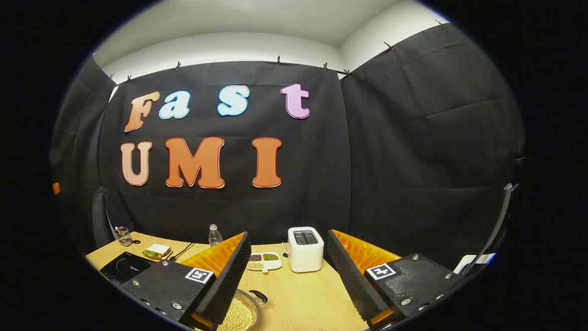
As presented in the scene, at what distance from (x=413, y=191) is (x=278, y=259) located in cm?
67.8

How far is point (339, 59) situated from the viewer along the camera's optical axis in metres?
1.541

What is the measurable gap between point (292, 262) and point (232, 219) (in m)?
0.444

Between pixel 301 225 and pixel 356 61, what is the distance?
189.0 cm

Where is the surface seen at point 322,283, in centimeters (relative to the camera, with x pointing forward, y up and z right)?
(41.3, -46.4, 10.7)

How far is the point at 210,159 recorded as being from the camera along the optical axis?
765 mm

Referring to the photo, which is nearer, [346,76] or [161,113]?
[161,113]

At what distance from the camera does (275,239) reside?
845 millimetres

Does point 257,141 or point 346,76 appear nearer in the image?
point 257,141

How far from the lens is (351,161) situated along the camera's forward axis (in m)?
0.994

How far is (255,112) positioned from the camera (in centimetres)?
85.2

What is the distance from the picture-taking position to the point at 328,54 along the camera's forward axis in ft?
4.873

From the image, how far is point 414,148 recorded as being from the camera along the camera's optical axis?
0.573 metres

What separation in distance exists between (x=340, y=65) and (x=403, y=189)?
171.8 cm

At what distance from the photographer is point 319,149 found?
37.47 inches

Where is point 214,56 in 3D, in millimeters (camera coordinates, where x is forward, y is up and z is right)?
(923, 1026, -637)

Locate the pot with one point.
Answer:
[239, 313]
